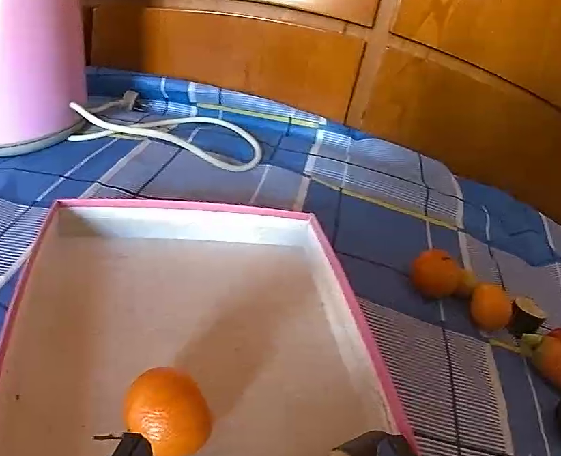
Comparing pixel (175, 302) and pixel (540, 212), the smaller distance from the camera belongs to pixel (175, 302).
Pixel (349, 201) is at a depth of 414mm.
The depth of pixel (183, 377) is 160mm.
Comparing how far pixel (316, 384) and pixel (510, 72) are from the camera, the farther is pixel (510, 72).
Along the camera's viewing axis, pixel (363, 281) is 312mm out.
